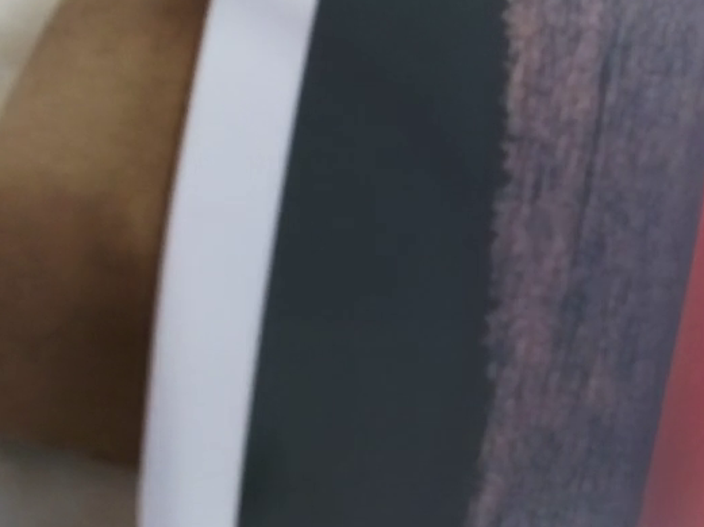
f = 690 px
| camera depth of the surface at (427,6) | 108 millimetres |
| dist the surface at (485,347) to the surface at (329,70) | 62 millimetres |
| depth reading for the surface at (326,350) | 104 millimetres |
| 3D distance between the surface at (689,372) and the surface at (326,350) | 131 millimetres |
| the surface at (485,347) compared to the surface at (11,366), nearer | The surface at (11,366) |
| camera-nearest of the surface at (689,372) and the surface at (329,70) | The surface at (329,70) |
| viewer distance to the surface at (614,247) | 152 millimetres |
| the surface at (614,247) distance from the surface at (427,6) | 76 millimetres |
